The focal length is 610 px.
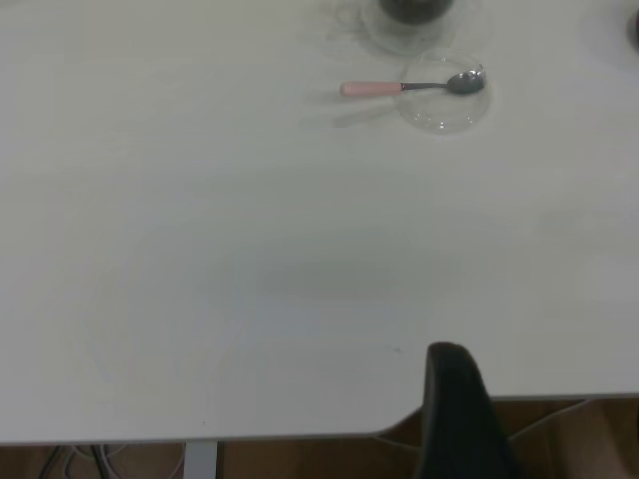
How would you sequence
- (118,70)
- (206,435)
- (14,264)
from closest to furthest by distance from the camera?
(206,435) → (14,264) → (118,70)

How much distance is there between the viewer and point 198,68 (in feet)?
1.901

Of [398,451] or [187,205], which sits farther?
[398,451]

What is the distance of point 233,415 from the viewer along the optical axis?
44.0 cm

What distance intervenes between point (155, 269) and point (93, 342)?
71 mm

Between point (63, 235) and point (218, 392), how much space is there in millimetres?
187

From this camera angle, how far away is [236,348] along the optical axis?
18.15 inches

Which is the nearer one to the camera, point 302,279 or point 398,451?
point 302,279

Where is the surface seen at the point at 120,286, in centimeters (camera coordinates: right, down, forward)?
(-16.2, 3.2, 48.3)

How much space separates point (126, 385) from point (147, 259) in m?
0.101

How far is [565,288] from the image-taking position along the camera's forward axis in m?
0.482

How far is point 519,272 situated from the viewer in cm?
48.7

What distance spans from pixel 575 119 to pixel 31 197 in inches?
18.74

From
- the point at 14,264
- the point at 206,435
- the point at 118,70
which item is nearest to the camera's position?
the point at 206,435

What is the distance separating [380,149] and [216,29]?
209 mm

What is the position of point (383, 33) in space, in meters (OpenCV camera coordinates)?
(0.056, -0.207, 0.597)

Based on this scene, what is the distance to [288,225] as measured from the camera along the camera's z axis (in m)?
0.507

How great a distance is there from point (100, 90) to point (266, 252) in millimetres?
229

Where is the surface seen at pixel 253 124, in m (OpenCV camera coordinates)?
(-0.066, -0.111, 0.552)

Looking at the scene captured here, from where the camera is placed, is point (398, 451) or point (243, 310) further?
point (398, 451)

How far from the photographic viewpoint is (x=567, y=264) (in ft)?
1.609

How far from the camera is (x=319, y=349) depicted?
0.460 metres

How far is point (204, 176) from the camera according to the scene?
0.528 m
